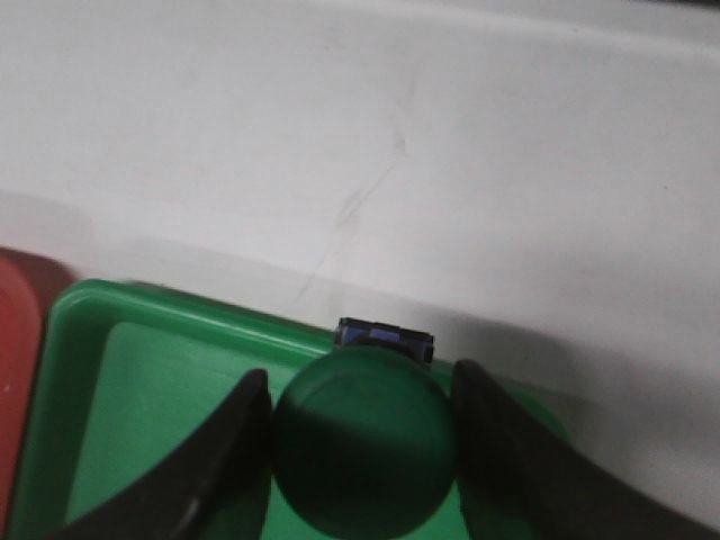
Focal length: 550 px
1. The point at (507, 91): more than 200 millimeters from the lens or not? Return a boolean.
true
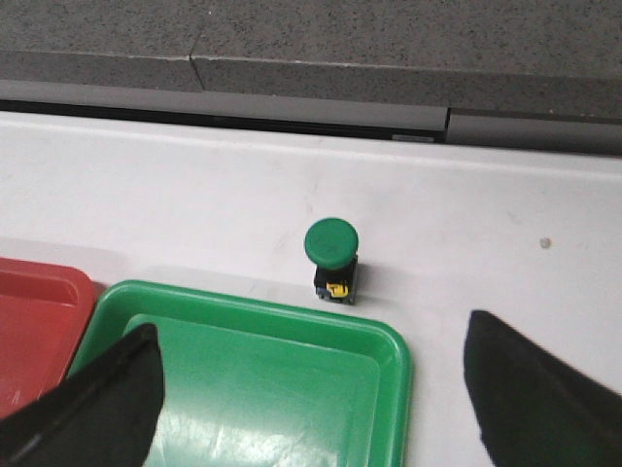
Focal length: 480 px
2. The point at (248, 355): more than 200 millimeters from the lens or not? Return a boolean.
true
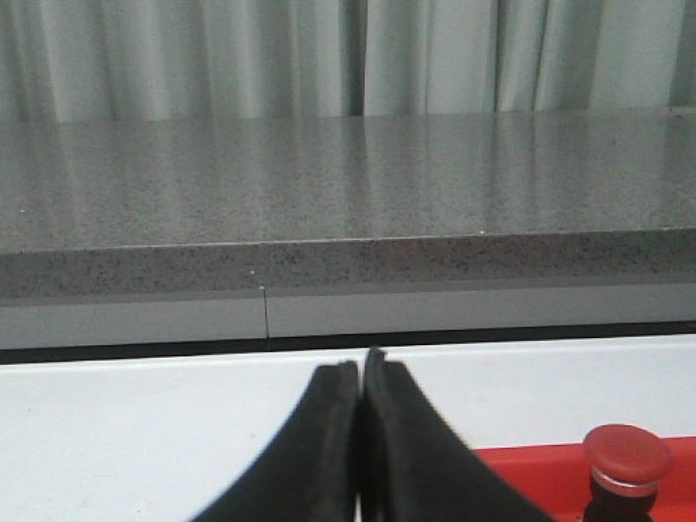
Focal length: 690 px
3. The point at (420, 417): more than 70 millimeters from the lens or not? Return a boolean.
true
